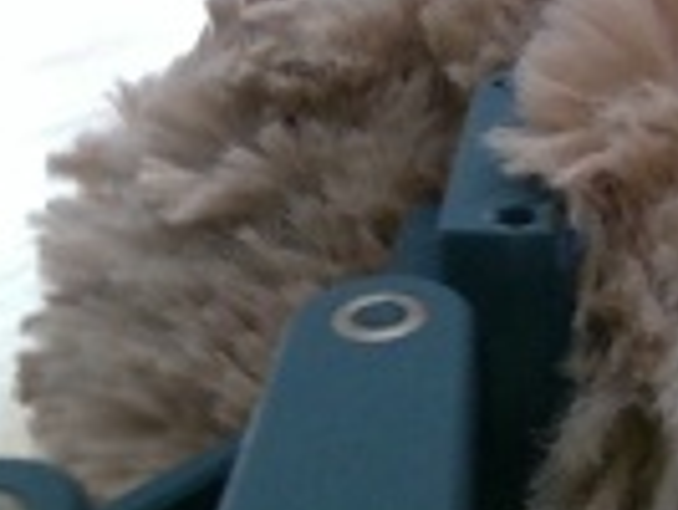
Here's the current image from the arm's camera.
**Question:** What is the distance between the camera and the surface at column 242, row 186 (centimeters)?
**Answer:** 11.7 cm.

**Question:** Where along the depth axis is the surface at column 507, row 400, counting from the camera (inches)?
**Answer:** 3.3 in.

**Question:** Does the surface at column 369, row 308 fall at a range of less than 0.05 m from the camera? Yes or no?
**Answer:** No.

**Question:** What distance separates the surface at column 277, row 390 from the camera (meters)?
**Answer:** 0.072 m.

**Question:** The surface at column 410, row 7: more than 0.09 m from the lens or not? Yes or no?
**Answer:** Yes.

